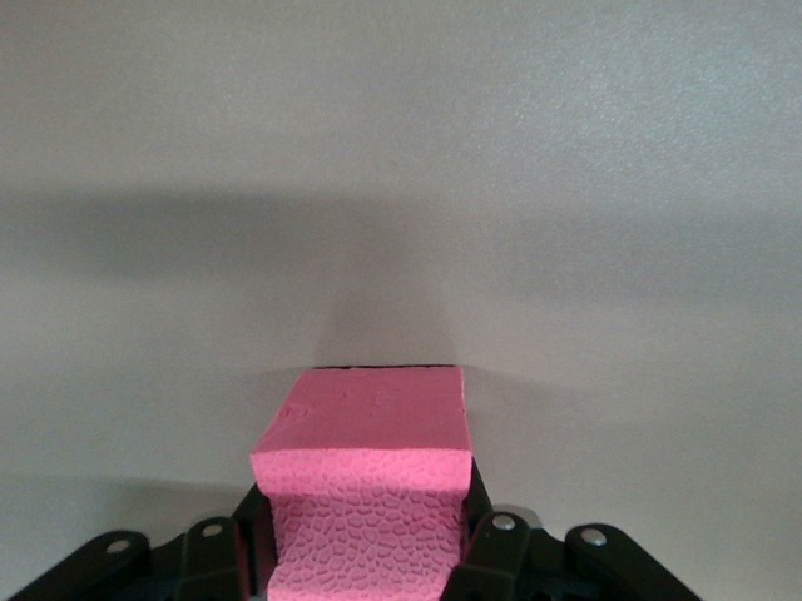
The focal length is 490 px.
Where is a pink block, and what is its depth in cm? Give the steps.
Pixel: (360, 462)
Endpoints: (258, 483), (469, 483)
Size in pixels = 469 − 258 = 211 px
Real size ≈ 5.6 cm
Distance = focal length × real size / size in pixels = 490 × 5.6 / 211 = 13.0 cm
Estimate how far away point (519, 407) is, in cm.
18.5
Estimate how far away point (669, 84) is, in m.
0.152
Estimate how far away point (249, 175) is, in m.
0.165
